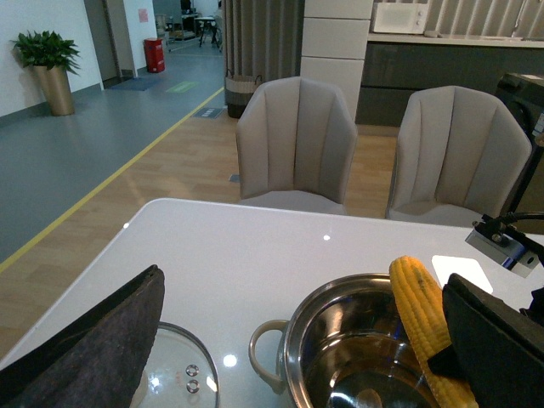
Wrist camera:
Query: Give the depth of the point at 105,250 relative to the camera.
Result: 690 millimetres.
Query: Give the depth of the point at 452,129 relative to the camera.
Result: 1321 millimetres.
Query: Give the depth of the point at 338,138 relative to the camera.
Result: 1344 millimetres.
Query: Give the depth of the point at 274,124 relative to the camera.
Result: 1425 millimetres.
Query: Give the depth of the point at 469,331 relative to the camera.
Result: 88 millimetres.
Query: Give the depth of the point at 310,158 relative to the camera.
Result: 1466 millimetres.
